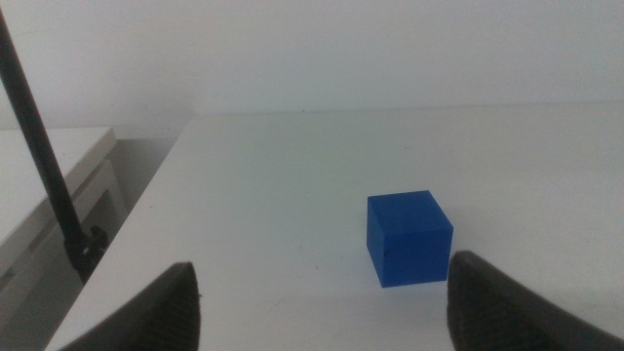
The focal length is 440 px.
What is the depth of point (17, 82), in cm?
39.6
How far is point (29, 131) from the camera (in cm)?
41.9
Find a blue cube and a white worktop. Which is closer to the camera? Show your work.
Blue cube: at (409, 237), depth ≈ 30.7 cm
White worktop: at (293, 157), depth ≈ 52.6 cm
Compare the depths: 30.7 < 52.6
Answer: blue cube
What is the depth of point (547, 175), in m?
0.460
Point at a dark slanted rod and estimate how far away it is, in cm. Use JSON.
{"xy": [44, 166], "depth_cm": 43.7}
